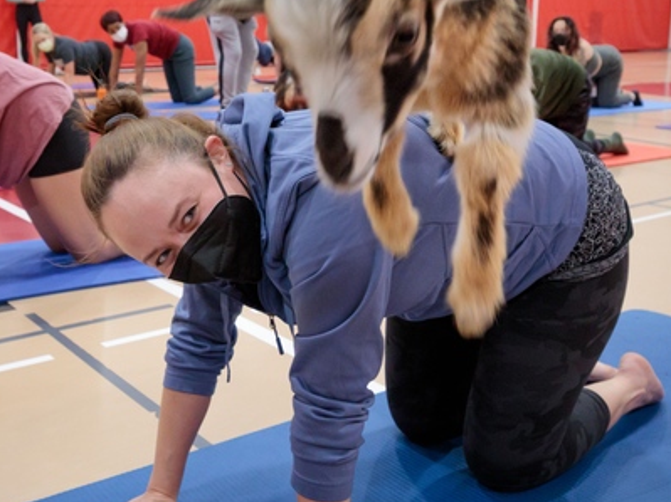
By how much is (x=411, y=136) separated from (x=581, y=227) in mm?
691

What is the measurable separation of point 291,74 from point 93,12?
40.3 ft

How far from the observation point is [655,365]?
265 centimetres

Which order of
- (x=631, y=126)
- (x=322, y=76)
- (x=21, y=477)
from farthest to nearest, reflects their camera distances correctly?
(x=631, y=126) > (x=21, y=477) > (x=322, y=76)

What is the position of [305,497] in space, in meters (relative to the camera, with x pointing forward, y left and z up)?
(1.36, 0.05, -0.39)

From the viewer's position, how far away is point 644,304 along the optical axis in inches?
127

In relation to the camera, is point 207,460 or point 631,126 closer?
point 207,460

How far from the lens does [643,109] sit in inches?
351

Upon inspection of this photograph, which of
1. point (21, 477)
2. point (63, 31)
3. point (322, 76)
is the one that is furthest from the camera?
point (63, 31)

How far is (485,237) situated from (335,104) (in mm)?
248

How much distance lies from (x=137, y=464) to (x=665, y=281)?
234cm

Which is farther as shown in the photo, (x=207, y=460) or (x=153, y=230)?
(x=207, y=460)

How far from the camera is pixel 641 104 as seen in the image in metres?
9.18

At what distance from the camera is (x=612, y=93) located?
886 cm

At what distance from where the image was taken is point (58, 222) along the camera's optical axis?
3.62 metres

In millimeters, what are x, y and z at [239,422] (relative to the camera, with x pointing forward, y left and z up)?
(2391, 269, -482)

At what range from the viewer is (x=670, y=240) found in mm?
4072

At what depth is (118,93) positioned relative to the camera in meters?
1.62

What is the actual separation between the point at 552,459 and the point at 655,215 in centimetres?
295

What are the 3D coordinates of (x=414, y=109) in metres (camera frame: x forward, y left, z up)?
(0.76, -0.07, 0.13)

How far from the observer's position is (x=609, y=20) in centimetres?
1735

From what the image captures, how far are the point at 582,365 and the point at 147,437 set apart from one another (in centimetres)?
118

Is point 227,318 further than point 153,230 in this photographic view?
Yes
